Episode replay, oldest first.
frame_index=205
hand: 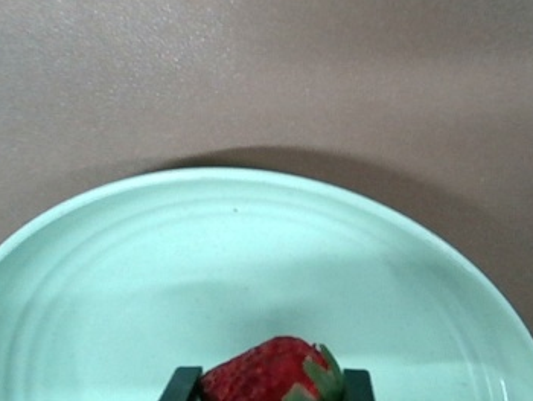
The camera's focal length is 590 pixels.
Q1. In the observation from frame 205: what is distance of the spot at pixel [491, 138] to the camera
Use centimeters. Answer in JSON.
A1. {"answer_cm": 17.0}

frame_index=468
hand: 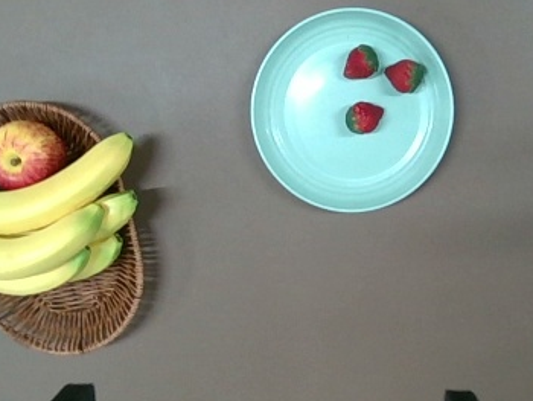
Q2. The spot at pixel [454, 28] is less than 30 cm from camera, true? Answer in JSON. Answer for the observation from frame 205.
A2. {"answer": true}

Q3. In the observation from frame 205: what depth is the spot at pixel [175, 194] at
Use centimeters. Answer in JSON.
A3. {"answer_cm": 17.1}

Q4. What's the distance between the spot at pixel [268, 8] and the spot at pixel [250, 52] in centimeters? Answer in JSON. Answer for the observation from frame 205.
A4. {"answer_cm": 1.3}

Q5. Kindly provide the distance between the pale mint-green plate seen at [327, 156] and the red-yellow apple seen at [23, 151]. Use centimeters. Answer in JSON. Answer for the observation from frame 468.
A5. {"answer_cm": 30.2}

